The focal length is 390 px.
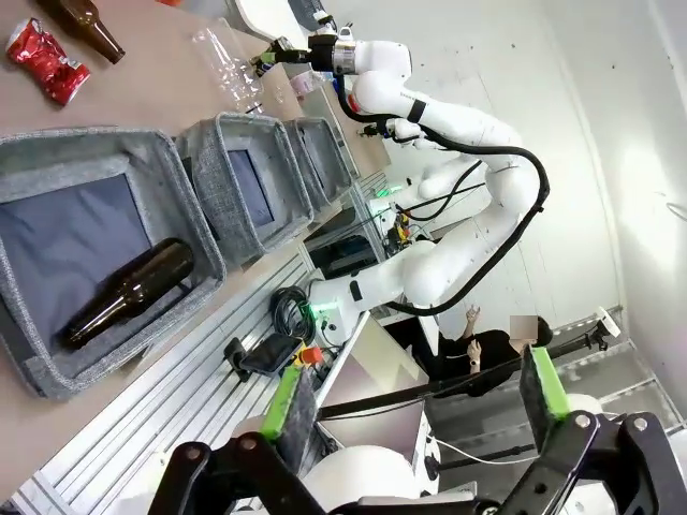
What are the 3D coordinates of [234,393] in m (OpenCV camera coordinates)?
(-0.218, 0.260, 0.729)

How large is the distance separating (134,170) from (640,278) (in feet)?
12.135

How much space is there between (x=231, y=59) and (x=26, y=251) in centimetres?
71.0

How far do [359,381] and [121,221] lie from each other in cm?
83.7

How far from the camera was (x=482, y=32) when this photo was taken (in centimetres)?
273.6

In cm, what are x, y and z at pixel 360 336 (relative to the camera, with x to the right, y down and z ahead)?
(5.5, 23.7, 125.0)

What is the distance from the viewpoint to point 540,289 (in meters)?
3.460

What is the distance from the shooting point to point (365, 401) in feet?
2.358

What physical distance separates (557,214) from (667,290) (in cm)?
124.5

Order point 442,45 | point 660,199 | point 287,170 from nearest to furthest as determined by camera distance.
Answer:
point 287,170 < point 660,199 < point 442,45

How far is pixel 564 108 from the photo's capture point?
2810 millimetres

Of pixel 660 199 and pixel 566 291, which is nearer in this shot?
pixel 660 199

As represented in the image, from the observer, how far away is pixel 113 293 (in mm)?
353

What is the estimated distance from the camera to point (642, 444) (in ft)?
0.226

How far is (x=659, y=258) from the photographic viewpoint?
2.301m

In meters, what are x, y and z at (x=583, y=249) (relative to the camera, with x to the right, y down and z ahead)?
(2.287, -0.133, 3.222)

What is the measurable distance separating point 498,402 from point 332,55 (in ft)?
11.551

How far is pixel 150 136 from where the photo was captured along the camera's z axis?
433 mm

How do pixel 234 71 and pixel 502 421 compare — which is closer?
pixel 234 71

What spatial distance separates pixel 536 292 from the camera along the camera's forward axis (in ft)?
11.414

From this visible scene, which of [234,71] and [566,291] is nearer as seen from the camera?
[234,71]

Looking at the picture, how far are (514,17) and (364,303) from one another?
3.026 m

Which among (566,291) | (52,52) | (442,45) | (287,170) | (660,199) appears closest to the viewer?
(52,52)
